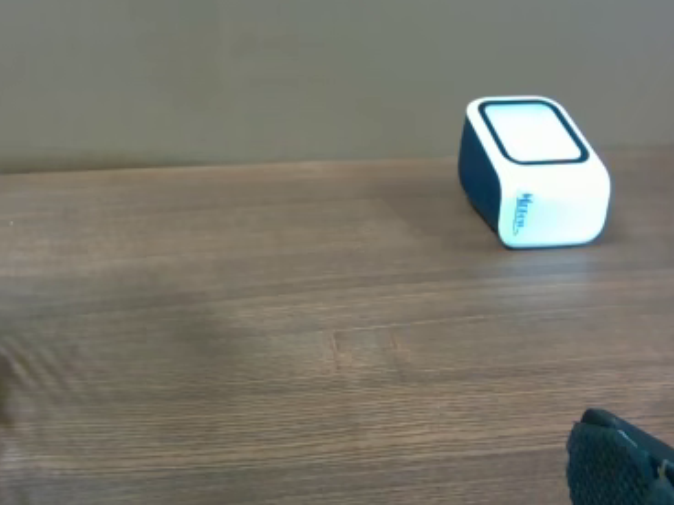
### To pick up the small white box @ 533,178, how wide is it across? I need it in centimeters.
11.7 centimeters, roughly.

